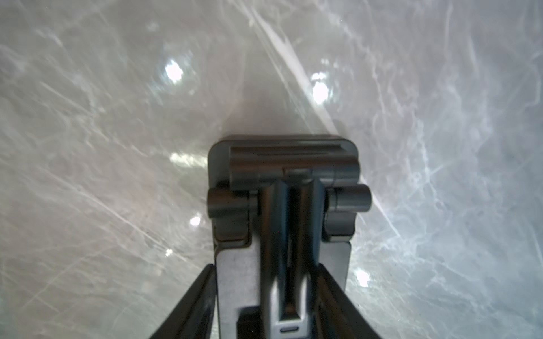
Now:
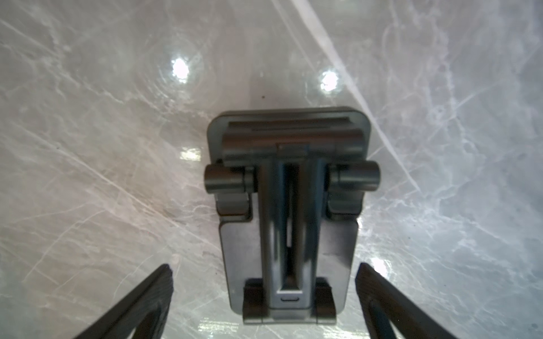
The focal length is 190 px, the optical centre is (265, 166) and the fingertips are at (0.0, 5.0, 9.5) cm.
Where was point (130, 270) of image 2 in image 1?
[134, 299]
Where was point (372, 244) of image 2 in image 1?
[360, 280]
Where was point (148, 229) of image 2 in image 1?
[157, 263]
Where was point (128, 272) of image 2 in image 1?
[132, 301]
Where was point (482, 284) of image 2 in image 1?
[451, 314]
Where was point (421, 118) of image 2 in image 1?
[402, 181]
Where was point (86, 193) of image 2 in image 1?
[100, 230]
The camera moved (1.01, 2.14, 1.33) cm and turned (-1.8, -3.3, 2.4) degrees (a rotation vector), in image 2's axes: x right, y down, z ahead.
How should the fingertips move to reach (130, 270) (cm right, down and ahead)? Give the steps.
In image 1: (134, 299)
Lens distortion: small
Without the rotation = (134, 299) rotated by (1.8, 3.3, -2.4) degrees = (157, 291)
Parallax in x = 157 − 130 = 27 px
Pixels from centre = 157 − 265 = -108 px
Depth = (focal length × move right − pixels from centre × move ahead) / parallax = (190 × 1.01 − (-108) × 1.33) / 27 = (191.9 − (-143.64)) / 27 = 335.54 / 27 = 12.4 cm
Right of the camera ≈ -8.8 cm
Down from the camera ≈ 6.4 cm
From the fingertips = (right, down, depth) − fingertips = (-8.8, 6.4, 12.4) − (0.0, 5.0, 9.5) = (-8.8, 1.4, 2.9) cm
If I closed now, would that point be between the fingertips? no
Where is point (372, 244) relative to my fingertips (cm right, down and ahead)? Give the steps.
In image 1: (360, 280)
Lens distortion: small, but non-square pixels can throw off triangulation
Depth ≈ 11.3 cm
Right of the camera ≈ 6.4 cm
Down from the camera ≈ 4.4 cm
From the fingertips = (right, down, depth) − fingertips = (6.4, 4.4, 11.3) − (0.0, 5.0, 9.5) = (6.4, -0.6, 1.8) cm
If I closed now, would that point be between the fingertips? no
